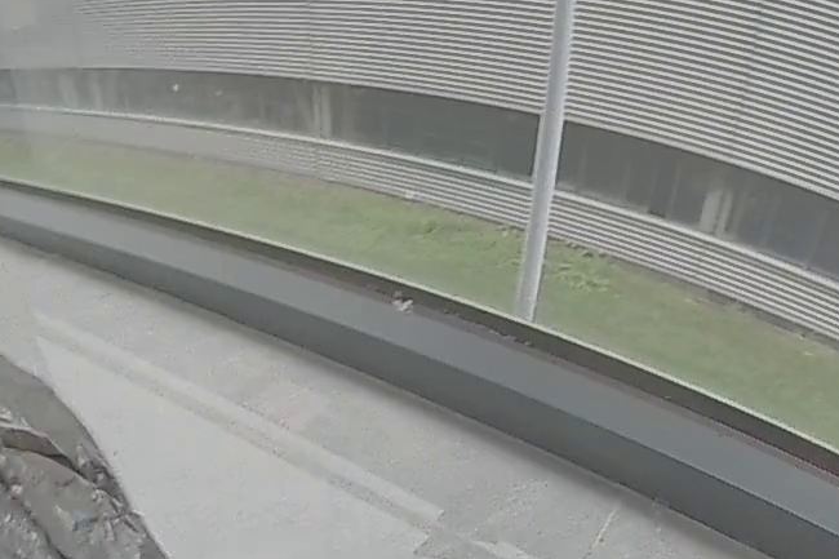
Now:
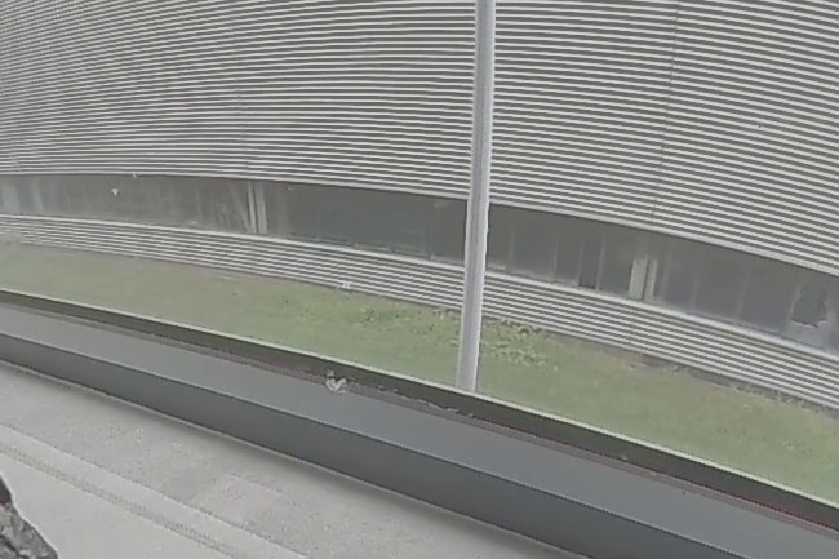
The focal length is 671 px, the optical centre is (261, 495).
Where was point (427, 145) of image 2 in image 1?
[503, 57]
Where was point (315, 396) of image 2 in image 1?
[377, 301]
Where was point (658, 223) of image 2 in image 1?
[737, 157]
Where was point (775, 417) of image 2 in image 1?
[822, 362]
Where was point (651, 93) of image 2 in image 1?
[729, 32]
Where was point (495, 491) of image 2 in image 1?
[545, 406]
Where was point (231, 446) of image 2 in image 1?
[293, 344]
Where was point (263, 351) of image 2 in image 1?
[328, 253]
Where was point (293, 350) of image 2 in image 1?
[357, 253]
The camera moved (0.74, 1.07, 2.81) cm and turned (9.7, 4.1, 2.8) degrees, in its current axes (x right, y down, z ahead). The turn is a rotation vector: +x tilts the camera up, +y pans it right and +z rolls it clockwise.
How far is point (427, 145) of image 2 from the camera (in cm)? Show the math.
Match in image 1: (503, 57)
Lens distortion: too large to triangulate
Depth ≈ 44.4 cm
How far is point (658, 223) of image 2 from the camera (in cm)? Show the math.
Match in image 1: (737, 157)
Lens distortion: too large to triangulate
Depth ≈ 38.1 cm
